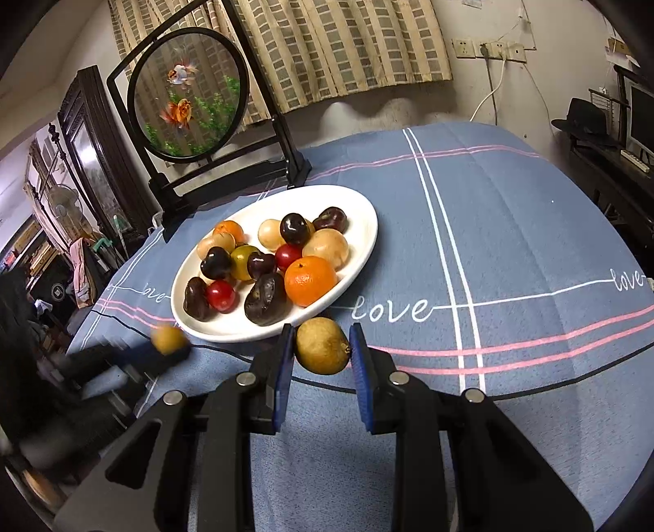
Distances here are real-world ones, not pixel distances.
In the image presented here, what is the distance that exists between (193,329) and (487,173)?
395mm

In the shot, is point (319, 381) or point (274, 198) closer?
point (319, 381)

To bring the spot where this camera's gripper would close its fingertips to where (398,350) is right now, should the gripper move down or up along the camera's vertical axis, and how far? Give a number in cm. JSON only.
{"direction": "down", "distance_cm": 2.3}

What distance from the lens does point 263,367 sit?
8.8cm

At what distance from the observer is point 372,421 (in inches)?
2.62

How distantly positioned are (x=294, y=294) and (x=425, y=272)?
0.11m

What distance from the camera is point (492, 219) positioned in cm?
21.3

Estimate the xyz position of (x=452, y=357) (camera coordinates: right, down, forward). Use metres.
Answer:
(0.086, 0.061, 0.145)

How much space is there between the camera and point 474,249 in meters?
0.20

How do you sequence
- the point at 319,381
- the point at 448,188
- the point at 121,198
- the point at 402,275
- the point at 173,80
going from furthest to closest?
the point at 121,198
the point at 173,80
the point at 448,188
the point at 402,275
the point at 319,381

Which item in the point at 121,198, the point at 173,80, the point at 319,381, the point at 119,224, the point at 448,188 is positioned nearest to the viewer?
the point at 319,381

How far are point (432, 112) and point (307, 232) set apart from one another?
3.115 ft

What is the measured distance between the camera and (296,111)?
940mm

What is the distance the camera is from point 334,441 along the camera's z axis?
13.4 centimetres

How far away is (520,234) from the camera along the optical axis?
0.611 ft

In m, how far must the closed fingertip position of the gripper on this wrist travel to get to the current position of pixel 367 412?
0.06

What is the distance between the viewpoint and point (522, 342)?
127 mm

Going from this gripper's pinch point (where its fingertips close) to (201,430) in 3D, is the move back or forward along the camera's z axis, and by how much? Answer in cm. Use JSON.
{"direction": "back", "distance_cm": 6.6}

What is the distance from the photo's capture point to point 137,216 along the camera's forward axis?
129.0cm

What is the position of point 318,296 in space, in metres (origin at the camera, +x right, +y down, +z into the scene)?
(-0.005, 0.024, 0.201)

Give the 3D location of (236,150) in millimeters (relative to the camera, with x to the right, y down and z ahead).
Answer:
(-171, -229, 435)

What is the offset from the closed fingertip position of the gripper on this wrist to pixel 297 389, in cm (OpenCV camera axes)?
(-2.1, 5.5, 4.3)

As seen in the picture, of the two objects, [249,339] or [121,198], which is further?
[121,198]

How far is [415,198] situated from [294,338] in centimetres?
24.1

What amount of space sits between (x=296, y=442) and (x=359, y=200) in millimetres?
249

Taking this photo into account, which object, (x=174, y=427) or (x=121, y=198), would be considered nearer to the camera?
(x=174, y=427)

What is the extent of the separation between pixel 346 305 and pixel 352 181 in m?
0.23
